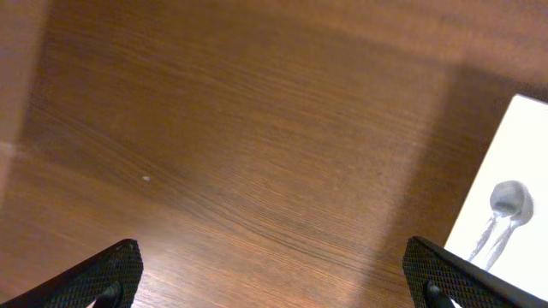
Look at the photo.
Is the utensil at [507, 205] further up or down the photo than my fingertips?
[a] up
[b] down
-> [a] up
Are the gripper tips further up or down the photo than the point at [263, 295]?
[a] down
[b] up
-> [b] up
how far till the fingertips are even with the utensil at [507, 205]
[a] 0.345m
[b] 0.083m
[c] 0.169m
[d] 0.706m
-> [c] 0.169m
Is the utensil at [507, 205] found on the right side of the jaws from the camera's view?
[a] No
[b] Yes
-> [b] Yes
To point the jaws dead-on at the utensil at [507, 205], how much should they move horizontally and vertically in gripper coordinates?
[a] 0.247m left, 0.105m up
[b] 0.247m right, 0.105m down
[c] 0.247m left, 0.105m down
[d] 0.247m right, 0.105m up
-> [b] 0.247m right, 0.105m down
